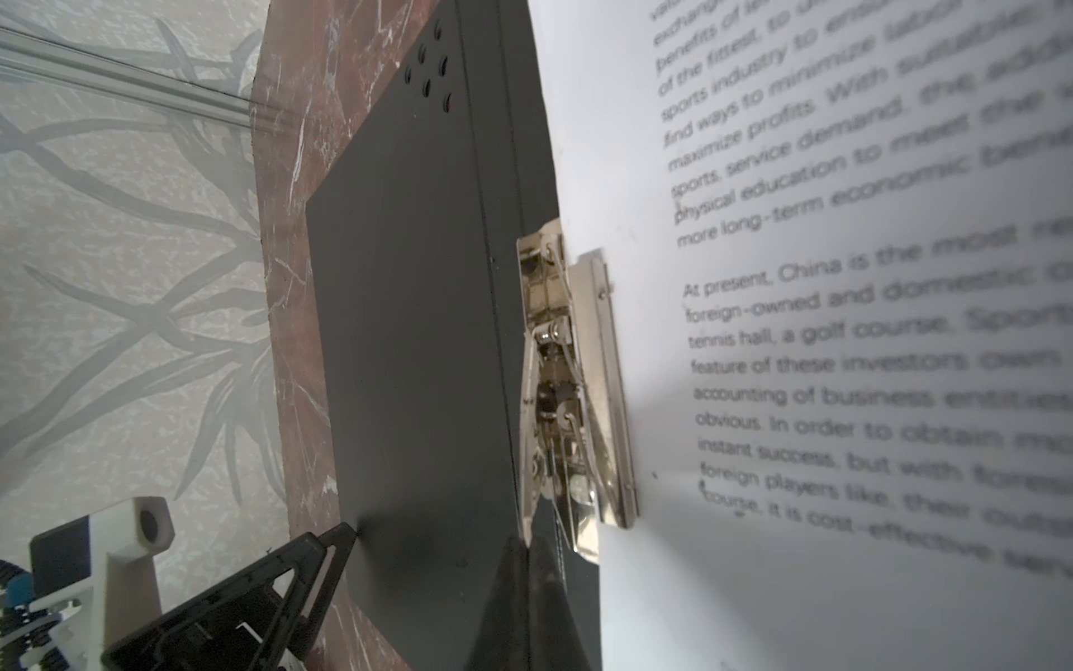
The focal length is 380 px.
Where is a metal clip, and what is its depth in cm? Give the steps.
Location: (568, 336)
Edges: (521, 394), (621, 389)
Apparent size = √((621 − 521)² + (394 − 389)²) = 100 px
Actual size ≈ 2.8 cm
Depth = focal length × actual size / apparent size = 380 × 2.8 / 100 = 10.6 cm
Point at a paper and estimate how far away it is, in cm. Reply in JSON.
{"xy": [813, 161], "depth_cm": 6.9}
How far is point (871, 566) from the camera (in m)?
0.066
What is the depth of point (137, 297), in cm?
49.2
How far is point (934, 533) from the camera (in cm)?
6.1
